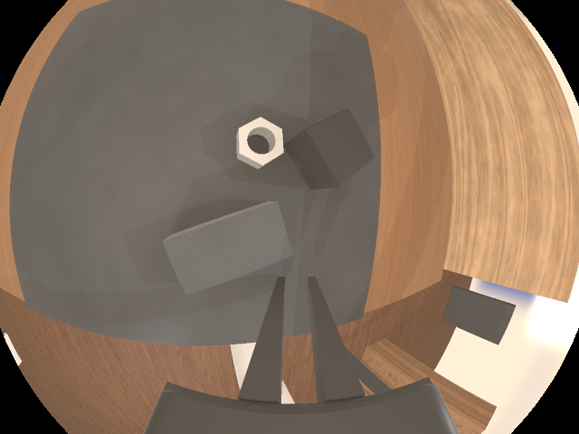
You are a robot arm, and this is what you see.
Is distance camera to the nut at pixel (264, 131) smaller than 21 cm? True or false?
true

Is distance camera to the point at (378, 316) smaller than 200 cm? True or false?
true

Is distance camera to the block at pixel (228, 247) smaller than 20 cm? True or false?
true

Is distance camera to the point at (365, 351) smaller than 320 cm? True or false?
true

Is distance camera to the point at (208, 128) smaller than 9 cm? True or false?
false

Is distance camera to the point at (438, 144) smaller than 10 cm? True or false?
false

